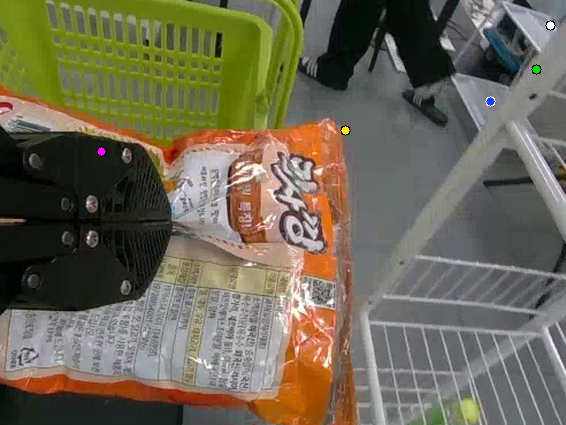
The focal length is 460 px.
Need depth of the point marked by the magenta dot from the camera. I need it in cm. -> 14 centimeters.
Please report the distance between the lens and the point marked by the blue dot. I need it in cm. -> 222 centimeters.
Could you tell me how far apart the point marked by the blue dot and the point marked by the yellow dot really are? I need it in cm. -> 88 centimeters.
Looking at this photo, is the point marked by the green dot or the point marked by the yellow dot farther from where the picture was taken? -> The point marked by the yellow dot.
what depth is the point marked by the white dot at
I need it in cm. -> 198 centimeters.
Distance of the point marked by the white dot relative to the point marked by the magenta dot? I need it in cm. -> 239 centimeters.
